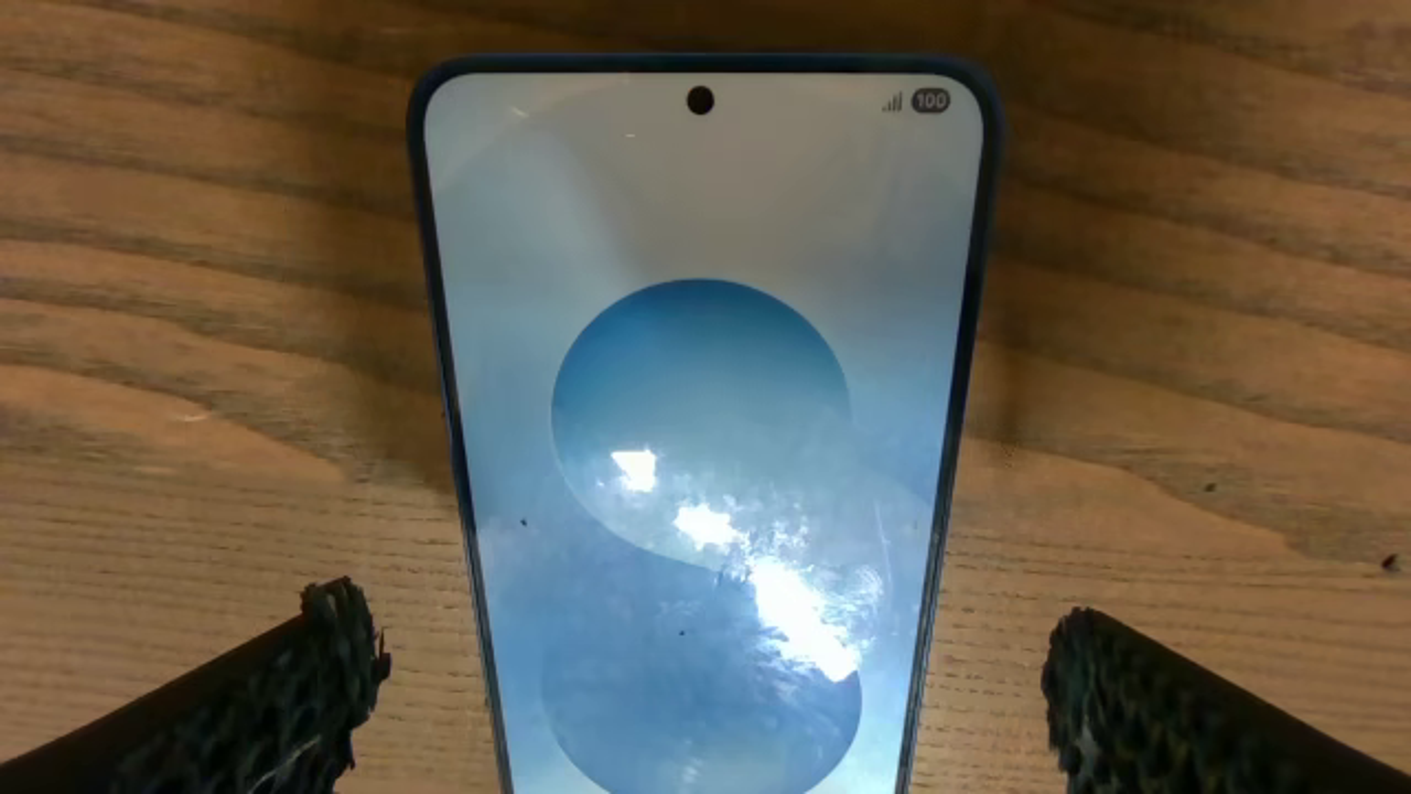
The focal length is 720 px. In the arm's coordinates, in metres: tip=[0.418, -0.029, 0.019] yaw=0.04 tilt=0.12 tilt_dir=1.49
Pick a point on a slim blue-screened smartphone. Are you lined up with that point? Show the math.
Slim blue-screened smartphone: at (702, 444)
Going straight down, the gripper lands at: (704, 569)
Error right in the picture ~ -0.001 m
Error up in the picture ~ 0.022 m
Picture right, in the arm's axes = (cos(yaw), sin(yaw)) = (cos(0.04), sin(0.04)) = (0.999, 0.040)
Picture up, in the arm's axes = (-sin(yaw), cos(yaw)) = (-0.040, 0.999)
Move = error right * picture right + error up * picture up = -0.001 * (0.999, 0.040) + 0.022 * (-0.040, 0.999) = (-0.002, 0.022) m
New position = tip + move = (0.418, -0.029) + (-0.002, 0.022) = (0.416, -0.007) m
Length of the move = sqrt((-0.002)**2 + 0.022**2) = 0.022 m
Lined up (within 0.02 m)? 0.022 >= 0.02, so no
